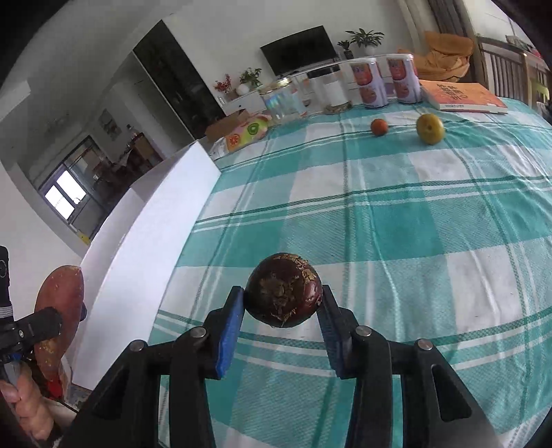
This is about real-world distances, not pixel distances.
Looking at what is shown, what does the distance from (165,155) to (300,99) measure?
4212 mm

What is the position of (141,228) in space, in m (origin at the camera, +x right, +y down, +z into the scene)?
(-0.200, -0.013, 0.264)

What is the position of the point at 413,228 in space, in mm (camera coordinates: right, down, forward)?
(133, -8, 181)

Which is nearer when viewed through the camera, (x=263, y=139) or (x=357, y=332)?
(x=357, y=332)

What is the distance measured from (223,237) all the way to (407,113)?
1.376 feet

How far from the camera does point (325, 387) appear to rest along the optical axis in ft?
0.423

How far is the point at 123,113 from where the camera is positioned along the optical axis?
9.493ft

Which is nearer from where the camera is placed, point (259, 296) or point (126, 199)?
point (259, 296)

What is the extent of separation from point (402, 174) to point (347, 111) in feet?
0.933

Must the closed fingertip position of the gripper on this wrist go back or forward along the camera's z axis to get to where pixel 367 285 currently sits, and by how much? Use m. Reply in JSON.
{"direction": "forward", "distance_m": 0.040}

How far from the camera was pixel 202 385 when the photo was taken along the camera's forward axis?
0.052 metres

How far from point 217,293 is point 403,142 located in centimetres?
34.5

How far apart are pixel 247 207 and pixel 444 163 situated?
298 millimetres

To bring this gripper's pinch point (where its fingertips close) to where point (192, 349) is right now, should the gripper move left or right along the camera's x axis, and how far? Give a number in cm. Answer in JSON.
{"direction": "left", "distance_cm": 3.3}

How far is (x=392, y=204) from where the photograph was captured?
0.209 m

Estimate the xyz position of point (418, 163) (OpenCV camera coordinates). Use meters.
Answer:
(0.186, -0.098, 0.228)

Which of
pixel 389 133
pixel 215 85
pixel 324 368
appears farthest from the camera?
pixel 215 85

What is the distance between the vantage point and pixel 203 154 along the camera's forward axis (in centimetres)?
40.8

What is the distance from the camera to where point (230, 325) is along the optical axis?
0.084 m

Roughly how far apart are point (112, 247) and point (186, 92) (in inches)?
124.34

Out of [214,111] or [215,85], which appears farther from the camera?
[214,111]

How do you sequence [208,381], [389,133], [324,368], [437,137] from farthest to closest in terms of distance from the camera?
[389,133] > [437,137] > [208,381] > [324,368]

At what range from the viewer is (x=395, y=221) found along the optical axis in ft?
0.642

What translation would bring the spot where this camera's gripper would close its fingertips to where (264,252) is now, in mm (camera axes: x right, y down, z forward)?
(-18, -18, 119)

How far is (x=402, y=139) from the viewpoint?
273 millimetres

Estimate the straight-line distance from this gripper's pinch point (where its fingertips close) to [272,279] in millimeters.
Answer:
28

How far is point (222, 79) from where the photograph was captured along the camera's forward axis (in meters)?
2.328
